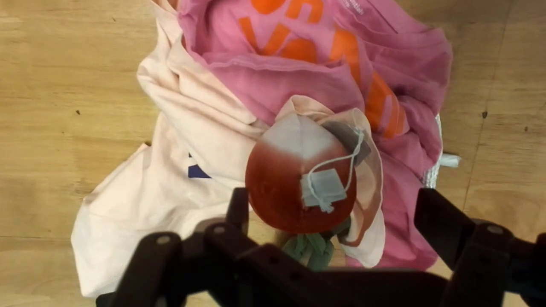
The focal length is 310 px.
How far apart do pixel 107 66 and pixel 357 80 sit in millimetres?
227

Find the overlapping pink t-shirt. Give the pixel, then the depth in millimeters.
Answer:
[281,79], 226 millimeters

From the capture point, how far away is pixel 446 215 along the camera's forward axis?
133 mm

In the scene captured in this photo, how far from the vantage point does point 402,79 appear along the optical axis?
0.781 ft

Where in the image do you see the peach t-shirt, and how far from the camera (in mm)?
(170, 192), 286 mm

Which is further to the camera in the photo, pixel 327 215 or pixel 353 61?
pixel 353 61

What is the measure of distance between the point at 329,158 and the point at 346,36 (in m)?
0.088

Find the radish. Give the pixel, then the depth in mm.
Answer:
(283,183), 187 mm

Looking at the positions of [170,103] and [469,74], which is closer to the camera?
[170,103]

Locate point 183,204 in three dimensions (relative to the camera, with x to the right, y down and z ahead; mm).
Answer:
(-86, 46, 297)

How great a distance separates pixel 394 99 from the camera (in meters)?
0.228

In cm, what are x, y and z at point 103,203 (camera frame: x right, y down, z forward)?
(-16.0, 4.5, 29.3)

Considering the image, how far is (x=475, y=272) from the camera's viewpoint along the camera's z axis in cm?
8.6

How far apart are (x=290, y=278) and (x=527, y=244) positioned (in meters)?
0.095

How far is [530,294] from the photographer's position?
0.113m

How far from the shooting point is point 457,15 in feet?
0.852

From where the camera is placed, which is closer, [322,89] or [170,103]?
[322,89]

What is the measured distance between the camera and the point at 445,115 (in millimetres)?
286

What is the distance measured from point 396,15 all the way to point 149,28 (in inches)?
8.18

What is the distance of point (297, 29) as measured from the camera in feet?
0.732
